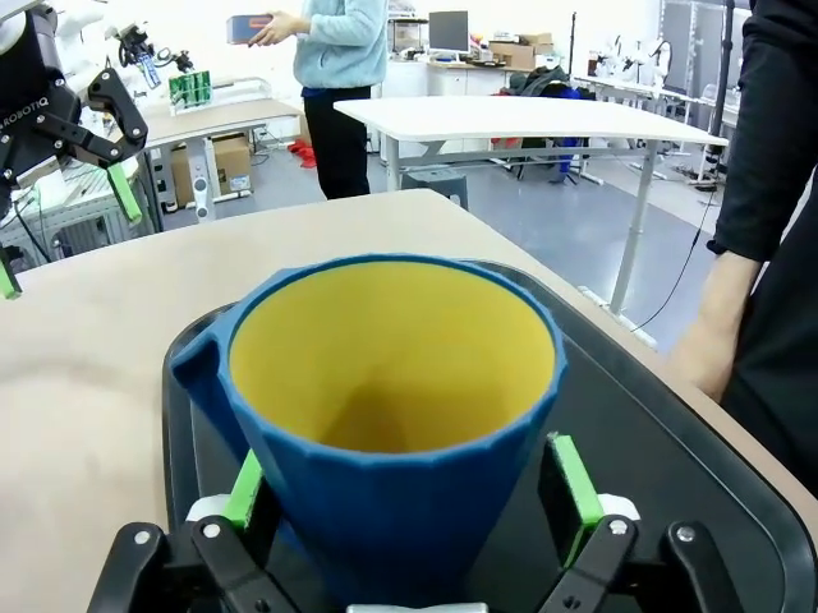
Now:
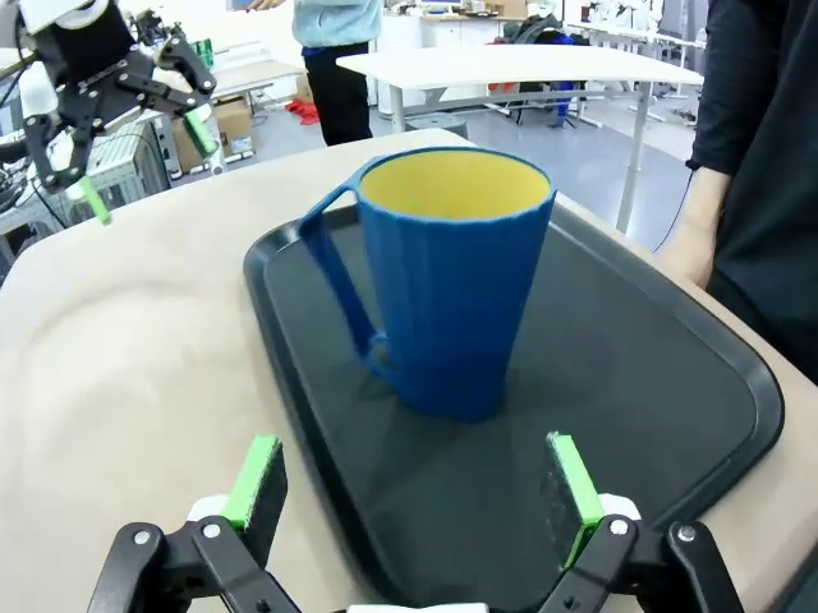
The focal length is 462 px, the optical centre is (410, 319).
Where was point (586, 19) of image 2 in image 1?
[592, 73]
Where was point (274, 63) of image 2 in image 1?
[272, 102]
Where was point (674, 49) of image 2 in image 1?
[678, 105]
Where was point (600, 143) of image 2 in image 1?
[600, 201]
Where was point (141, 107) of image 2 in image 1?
[58, 158]
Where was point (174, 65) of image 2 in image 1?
[104, 106]
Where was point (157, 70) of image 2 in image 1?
[86, 111]
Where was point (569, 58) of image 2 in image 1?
[573, 112]
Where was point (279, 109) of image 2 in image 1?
[281, 148]
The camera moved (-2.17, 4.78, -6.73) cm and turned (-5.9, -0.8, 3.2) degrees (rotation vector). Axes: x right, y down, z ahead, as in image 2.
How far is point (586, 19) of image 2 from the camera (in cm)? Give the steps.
In image 1: (592, 73)
Lens distortion: too large to triangulate
Estimated depth ≈ 391.7 cm
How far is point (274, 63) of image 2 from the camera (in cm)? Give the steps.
In image 1: (272, 102)
Lens distortion: too large to triangulate
Estimated depth ≈ 141.7 cm
